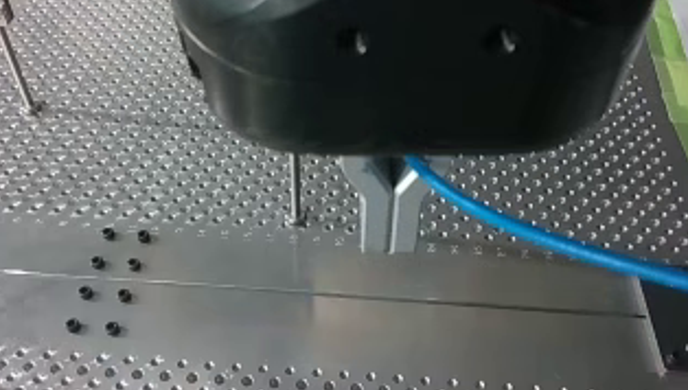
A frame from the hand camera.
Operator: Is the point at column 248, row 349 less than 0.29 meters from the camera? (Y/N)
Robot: N
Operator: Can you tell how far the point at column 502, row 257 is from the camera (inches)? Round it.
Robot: Looking through the camera, the point at column 502, row 257 is about 22 inches away.
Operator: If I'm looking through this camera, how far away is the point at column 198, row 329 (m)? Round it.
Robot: Seen from the camera, the point at column 198, row 329 lies at a depth of 0.51 meters.
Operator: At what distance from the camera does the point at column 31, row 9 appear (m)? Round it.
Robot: The point at column 31, row 9 is at a depth of 0.79 meters.
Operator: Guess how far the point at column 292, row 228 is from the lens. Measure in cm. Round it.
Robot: In camera coordinates, the point at column 292, row 228 has a depth of 58 centimeters.
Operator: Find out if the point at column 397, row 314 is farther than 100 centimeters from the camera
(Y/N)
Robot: N
